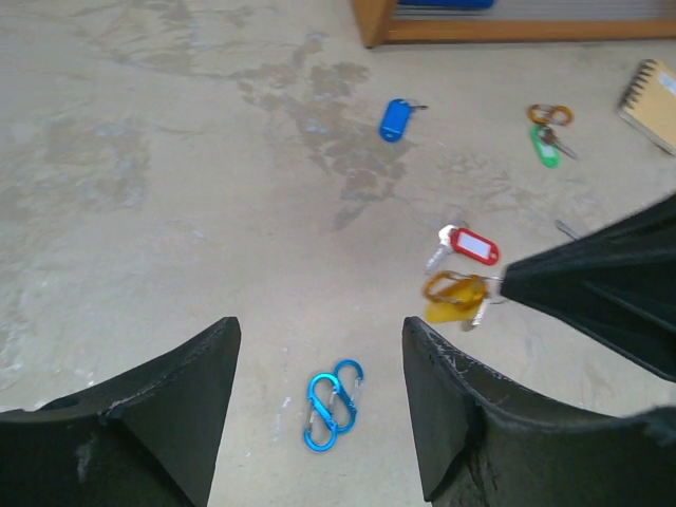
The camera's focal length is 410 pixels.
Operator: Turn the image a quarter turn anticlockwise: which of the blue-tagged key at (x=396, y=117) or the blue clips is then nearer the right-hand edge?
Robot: the blue clips
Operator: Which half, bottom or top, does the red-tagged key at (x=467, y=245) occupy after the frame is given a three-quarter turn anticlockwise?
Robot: bottom
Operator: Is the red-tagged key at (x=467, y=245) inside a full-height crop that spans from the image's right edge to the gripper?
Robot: yes
